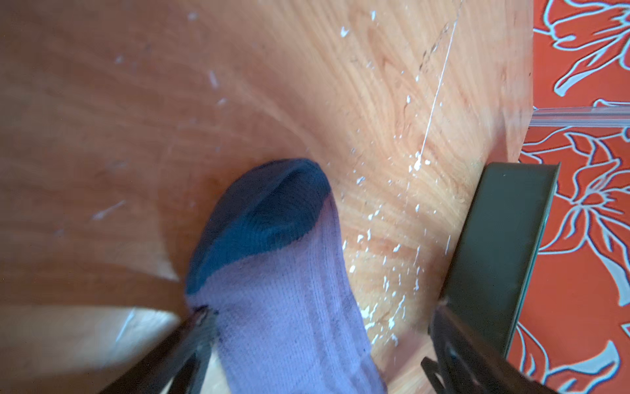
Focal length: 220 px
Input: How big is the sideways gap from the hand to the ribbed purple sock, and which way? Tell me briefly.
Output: 1.4 centimeters to the left or so.
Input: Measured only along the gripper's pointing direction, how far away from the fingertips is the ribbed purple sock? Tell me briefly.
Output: Still 1.7 centimeters.
